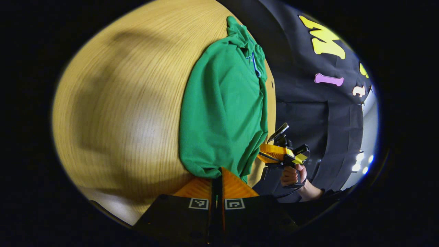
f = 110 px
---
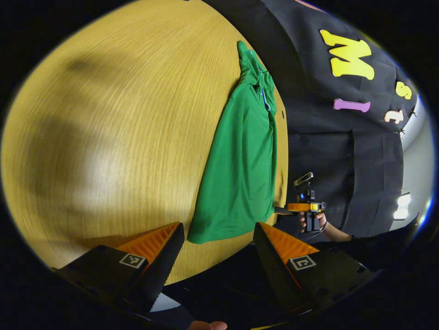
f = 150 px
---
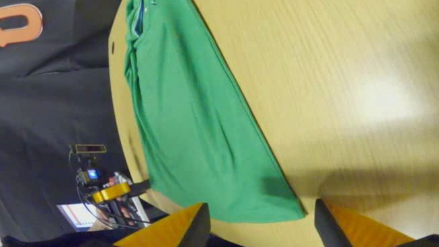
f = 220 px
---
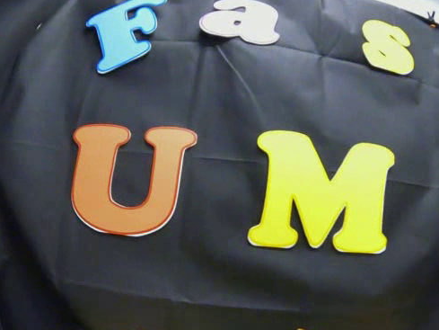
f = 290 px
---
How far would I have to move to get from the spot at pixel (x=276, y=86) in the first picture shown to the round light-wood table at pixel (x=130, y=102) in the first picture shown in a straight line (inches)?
37.4
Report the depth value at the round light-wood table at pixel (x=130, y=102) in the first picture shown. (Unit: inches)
2.3
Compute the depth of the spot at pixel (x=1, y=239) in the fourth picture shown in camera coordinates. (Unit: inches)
20.6
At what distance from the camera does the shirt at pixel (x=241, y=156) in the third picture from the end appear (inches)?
8.7
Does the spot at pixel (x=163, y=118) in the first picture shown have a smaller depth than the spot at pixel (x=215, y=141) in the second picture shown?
yes
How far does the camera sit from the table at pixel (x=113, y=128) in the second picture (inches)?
3.2
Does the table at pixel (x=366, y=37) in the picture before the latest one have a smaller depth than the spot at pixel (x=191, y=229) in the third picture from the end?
yes
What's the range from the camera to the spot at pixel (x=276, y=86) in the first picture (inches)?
30.2
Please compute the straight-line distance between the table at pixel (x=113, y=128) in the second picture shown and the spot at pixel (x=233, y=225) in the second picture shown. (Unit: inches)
8.4
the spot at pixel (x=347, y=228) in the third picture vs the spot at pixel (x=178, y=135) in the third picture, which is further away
spot at pixel (x=178, y=135) in the third picture
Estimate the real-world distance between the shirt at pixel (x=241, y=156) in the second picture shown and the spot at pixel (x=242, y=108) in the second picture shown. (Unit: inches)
3.5
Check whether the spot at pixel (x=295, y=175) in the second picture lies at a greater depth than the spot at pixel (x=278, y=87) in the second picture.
yes
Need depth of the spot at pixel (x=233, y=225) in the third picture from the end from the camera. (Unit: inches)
8.4
